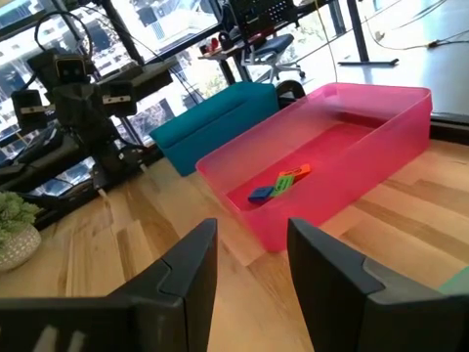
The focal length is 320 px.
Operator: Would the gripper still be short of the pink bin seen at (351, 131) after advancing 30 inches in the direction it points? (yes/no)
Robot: No.
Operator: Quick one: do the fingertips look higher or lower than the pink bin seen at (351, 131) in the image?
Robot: Lower.
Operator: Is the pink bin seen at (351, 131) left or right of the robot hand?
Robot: Right.
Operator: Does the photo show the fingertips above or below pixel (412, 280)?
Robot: Above.
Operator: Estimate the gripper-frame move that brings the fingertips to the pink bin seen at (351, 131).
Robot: Right by 7.1 inches, then down by 1.9 inches, then forward by 15.0 inches.
